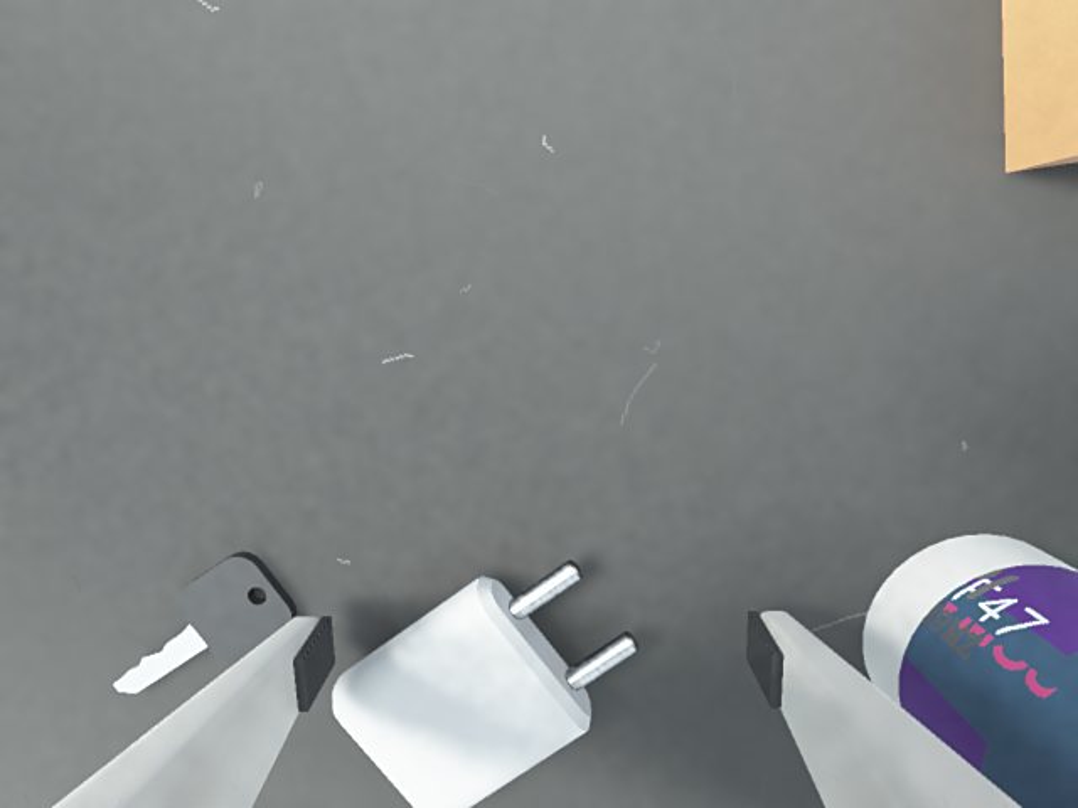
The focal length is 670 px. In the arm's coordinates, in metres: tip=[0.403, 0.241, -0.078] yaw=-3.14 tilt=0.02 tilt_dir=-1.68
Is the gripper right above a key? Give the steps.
Key: pixel (219, 618)
Going straight down, the gripper lands at: (539, 612)
Offset right in the image ≈ -0.066 m
Offset up in the image ≈ 0.002 m
Image right, in the arm's axes = (cos(yaw), sin(yaw)) = (cos(-3.14), sin(-3.14)) = (-1.000, -0.002)
Image up, in the arm's axes = (-sin(yaw), cos(yaw)) = (0.002, -1.000)
Move = offset right · image right + offset up · image up = -0.066 · (-1.000, -0.002) + 0.002 · (0.002, -1.000) = (0.066, -0.002) m
Goal = tip + move = (0.403, 0.241) + (0.066, -0.002) = (0.469, 0.239) m
Length of the move = √(0.066² + (-0.002)²) = 0.066 m
Lined up (within 0.02 m)? 0.066 ≥ 0.02, so no
